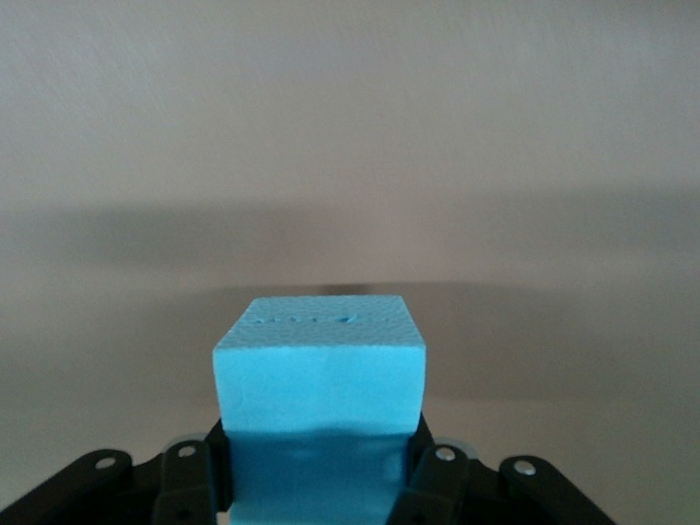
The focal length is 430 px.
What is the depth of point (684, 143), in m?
0.188
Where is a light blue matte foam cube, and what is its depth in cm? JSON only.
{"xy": [319, 374], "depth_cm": 11.4}
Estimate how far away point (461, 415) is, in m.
0.233
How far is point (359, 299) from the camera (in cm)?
15.7
